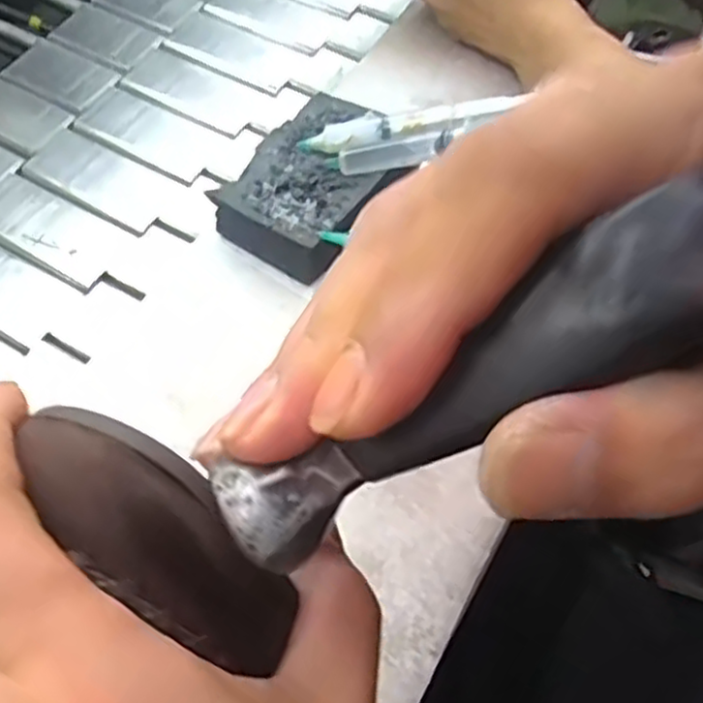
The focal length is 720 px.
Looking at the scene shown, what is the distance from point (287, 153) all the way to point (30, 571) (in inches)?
15.84

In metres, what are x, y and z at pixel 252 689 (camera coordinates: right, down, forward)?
(-0.019, 0.066, 0.132)

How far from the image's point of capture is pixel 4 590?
10.8cm

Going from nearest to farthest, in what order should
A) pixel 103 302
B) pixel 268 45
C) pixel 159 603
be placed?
pixel 159 603, pixel 103 302, pixel 268 45

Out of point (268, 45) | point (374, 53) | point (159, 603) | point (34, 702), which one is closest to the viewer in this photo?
point (34, 702)

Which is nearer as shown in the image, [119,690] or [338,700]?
[119,690]

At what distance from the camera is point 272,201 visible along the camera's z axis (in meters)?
0.459

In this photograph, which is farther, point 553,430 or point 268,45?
point 268,45

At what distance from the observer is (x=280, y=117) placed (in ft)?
2.061

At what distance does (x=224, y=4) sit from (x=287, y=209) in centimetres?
37.4

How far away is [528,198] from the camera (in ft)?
0.381

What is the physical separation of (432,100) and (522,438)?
511 mm

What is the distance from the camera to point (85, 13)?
27.57 inches

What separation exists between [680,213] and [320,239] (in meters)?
0.336

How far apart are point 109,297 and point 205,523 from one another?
0.414 metres

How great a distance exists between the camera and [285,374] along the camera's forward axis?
0.437 feet

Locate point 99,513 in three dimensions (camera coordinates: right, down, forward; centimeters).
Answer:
(-4.6, 2.9, 12.4)

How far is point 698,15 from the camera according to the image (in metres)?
0.612

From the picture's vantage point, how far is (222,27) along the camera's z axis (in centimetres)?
70.2

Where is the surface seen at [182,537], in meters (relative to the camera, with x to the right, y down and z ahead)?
(-0.032, 0.035, 0.130)

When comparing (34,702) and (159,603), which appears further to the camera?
(159,603)

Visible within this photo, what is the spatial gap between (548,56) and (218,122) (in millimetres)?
261

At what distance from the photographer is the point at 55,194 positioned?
0.564 meters
